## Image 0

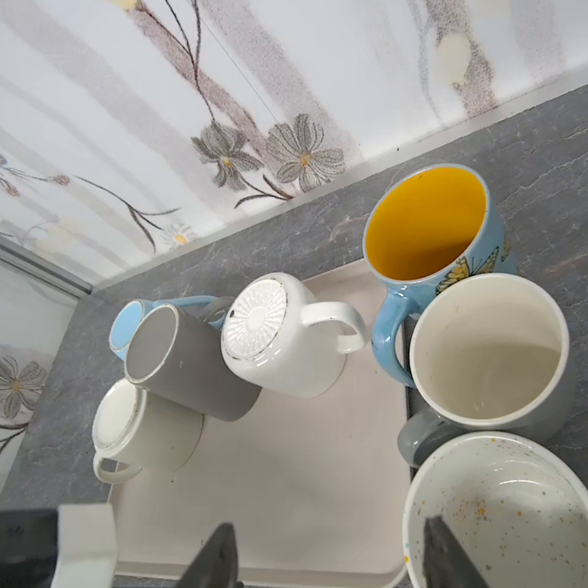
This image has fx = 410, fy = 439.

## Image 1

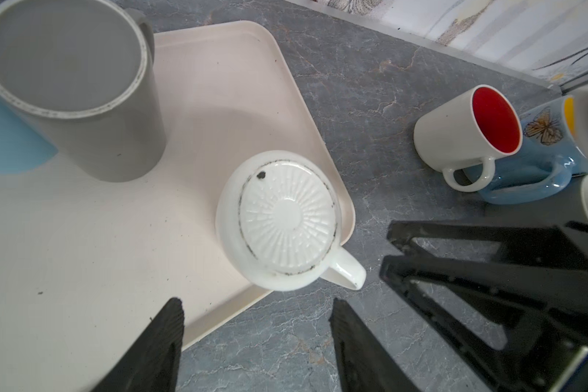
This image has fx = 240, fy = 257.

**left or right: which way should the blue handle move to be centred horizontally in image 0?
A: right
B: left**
B

